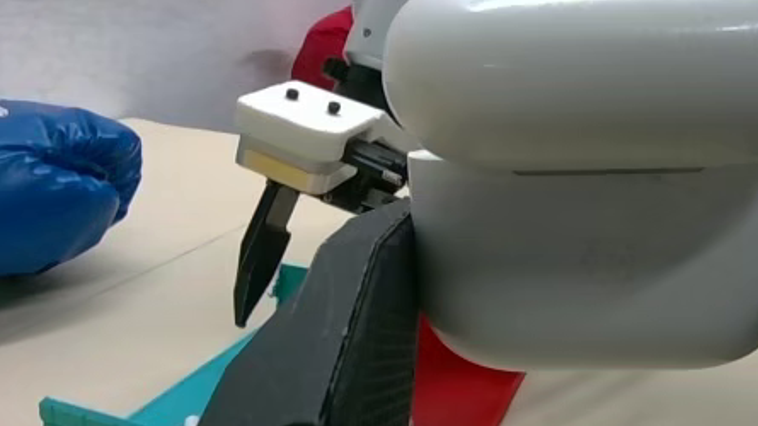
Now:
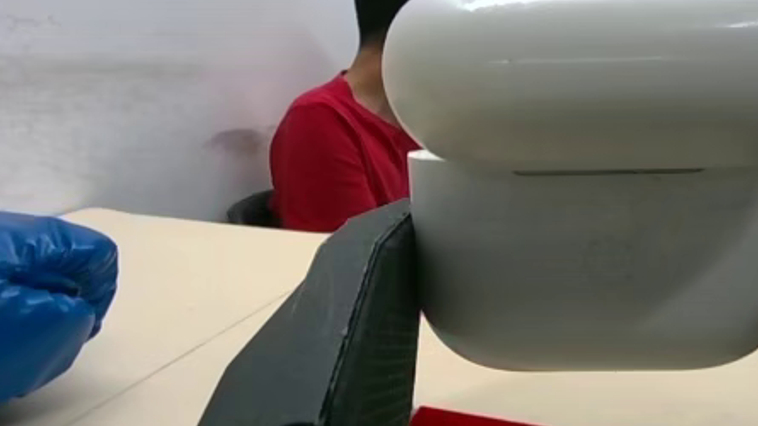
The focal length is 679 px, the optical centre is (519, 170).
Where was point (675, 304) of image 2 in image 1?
moved
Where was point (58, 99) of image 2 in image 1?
[95, 11]
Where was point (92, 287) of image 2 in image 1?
[118, 173]
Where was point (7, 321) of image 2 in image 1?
[38, 194]
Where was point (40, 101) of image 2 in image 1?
[78, 12]
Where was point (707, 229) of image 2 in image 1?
moved
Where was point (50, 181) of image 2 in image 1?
[90, 90]
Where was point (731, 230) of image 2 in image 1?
moved
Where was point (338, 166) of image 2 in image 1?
hidden
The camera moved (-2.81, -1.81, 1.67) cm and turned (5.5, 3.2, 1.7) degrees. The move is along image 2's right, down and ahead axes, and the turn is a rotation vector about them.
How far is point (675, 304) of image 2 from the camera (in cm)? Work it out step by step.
Match in image 1: it moved, so can't triangulate
Estimated depth ≈ 8.6 cm
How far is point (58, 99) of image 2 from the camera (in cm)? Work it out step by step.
Match in image 1: (95, 11)
Lens distortion: small
Corrected for the turn = (95, 11) rotated by (-5.5, -3.2, -1.7) degrees = (45, 87)
Parallax in x = 45 − 58 = -13 px
Pixels from centre = 45 − 519 = -474 px
Depth = (focal length × move right − pixels from centre × move ahead) ÷ parallax = (679 × (-2.81) − (-474) × 1.67) ÷ (-13) = (-1907.99 − (-791.58)) ÷ (-13) = -1116.41 ÷ (-13) = 85.9 cm
